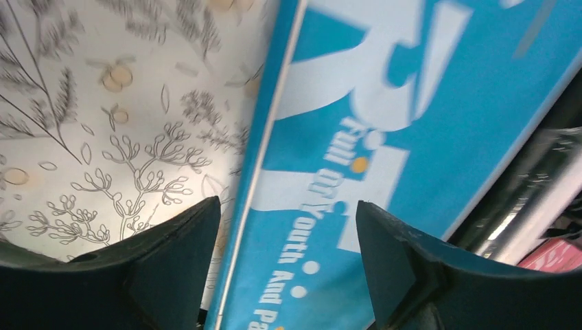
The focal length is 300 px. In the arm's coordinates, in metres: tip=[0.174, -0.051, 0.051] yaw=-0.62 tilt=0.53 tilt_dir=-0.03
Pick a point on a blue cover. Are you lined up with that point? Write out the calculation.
Blue cover: pixel (423, 82)
Going straight down, the gripper lands at: (263, 170)
Offset right in the image ≈ 0.105 m
Offset up in the image ≈ 0.041 m
Image right, in the arm's axes = (cos(yaw), sin(yaw)) = (cos(-0.62), sin(-0.62)) = (0.814, -0.581)
Image up, in the arm's axes = (-sin(yaw), cos(yaw)) = (0.581, 0.814)
Move = offset right × image right + offset up × image up = 0.105 × (0.814, -0.581) + 0.041 × (0.581, 0.814) = (0.109, -0.028) m
Target = tip + move = (0.174, -0.051) + (0.109, -0.028) = (0.283, -0.079) m
Length of the move = √(0.109² + (-0.028)²) = 0.113 m
Lined up (within 0.02 m)? 0.113 ≥ 0.02, so no
